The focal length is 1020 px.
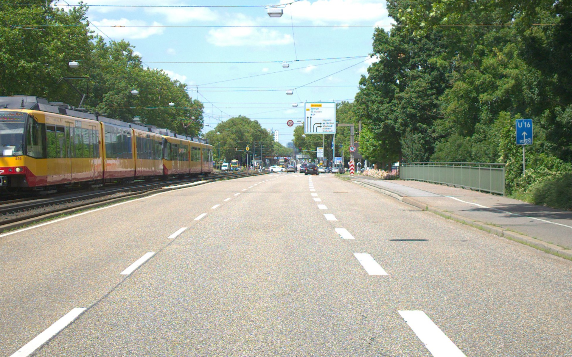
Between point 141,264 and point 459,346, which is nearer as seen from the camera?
point 459,346

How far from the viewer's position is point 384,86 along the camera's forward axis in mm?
77514

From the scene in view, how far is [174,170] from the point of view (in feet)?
250

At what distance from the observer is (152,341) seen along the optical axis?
842cm

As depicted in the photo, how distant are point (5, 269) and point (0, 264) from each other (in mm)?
589

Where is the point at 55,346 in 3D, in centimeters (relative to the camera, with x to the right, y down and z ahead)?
(-184, 137, 823)

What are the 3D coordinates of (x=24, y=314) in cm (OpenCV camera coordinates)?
(-246, 131, 968)

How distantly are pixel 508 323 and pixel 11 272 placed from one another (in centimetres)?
656

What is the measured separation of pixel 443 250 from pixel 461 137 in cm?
4776

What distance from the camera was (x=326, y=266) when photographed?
14.2 meters

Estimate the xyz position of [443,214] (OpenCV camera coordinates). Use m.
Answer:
(4.41, 1.08, 28.23)

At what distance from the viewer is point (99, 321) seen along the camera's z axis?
9.38 m

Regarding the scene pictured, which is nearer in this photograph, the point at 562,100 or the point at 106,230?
the point at 106,230

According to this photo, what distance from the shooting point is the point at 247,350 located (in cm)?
803

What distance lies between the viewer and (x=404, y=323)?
30.8ft

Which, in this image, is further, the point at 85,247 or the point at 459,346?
the point at 85,247

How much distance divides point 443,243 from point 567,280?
5156 mm

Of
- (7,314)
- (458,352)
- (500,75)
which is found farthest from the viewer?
(500,75)

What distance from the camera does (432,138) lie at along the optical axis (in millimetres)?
72914

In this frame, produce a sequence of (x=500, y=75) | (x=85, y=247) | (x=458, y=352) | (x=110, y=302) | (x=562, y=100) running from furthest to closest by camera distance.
(x=500, y=75) → (x=562, y=100) → (x=85, y=247) → (x=110, y=302) → (x=458, y=352)

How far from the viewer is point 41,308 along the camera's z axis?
9964mm

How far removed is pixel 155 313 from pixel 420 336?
270cm

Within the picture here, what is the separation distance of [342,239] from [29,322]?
10.0m
